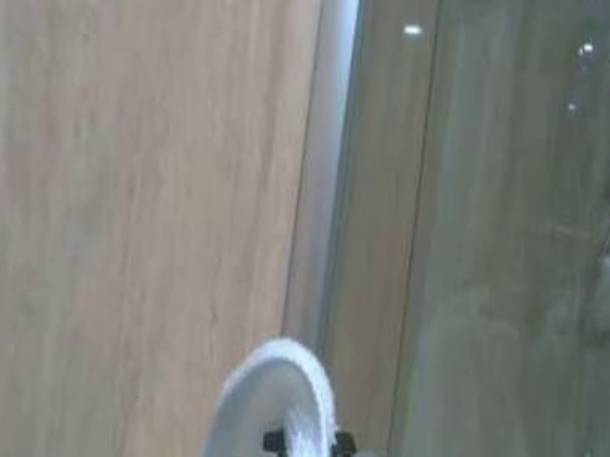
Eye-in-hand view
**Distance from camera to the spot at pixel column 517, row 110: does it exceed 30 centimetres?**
yes

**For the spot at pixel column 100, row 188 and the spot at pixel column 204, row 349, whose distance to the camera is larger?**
spot at pixel column 204, row 349

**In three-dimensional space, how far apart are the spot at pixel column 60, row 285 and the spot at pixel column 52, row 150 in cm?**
5.7

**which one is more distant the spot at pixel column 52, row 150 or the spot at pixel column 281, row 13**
spot at pixel column 281, row 13

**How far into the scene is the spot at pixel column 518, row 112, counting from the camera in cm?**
51.2

